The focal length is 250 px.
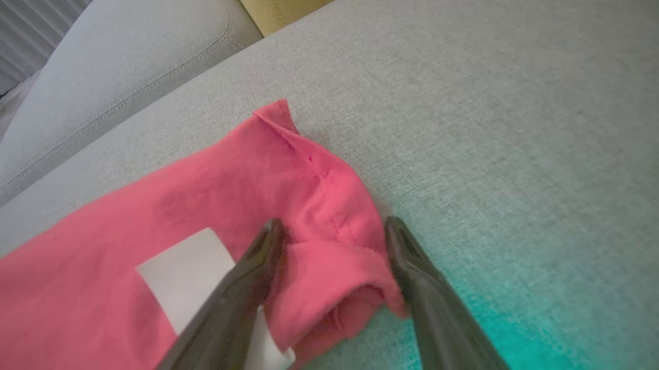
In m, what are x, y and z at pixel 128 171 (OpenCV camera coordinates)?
(-0.139, -0.024, 0.172)

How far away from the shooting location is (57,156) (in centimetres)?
37.9

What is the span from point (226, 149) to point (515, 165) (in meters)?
0.12

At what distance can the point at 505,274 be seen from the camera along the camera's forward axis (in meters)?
0.08

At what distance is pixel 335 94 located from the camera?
14.5 centimetres

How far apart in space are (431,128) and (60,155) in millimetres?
540

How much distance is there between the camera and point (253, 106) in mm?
163

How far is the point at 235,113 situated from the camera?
0.17 m

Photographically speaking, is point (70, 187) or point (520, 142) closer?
point (520, 142)

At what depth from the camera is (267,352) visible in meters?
0.08

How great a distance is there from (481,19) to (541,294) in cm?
15.5

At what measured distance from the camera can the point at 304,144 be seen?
0.364ft

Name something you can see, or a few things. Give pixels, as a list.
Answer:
- white label [185, 266]

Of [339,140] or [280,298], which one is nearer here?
[280,298]

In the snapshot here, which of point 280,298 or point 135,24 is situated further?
point 135,24

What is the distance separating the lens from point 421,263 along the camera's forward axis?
0.08 meters

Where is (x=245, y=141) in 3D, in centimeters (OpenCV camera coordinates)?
(-3.9, -3.0, 11.5)

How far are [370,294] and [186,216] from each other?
3.14 inches
